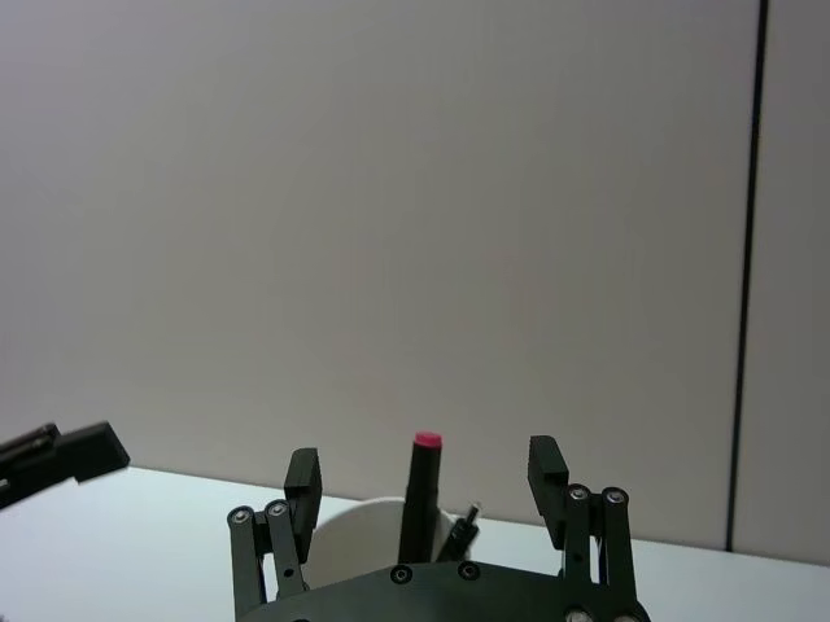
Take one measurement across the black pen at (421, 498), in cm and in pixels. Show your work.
Physical span ≈ 1.6 cm
Edges: (405, 497), (437, 500)
Span in pixels = sqrt((437 - 405)^2 + (500 - 497)^2) = 32 px
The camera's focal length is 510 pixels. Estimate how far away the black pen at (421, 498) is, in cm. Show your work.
Depth = focal length * physical span / span in pixels = 510 * 1.6 / 32 = 25.5 cm
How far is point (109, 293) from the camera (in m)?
0.485
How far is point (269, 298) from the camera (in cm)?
42.3
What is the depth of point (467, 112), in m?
0.316
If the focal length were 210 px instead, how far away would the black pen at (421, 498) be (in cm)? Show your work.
Depth = focal length * physical span / span in pixels = 210 * 1.6 / 32 = 10.5 cm
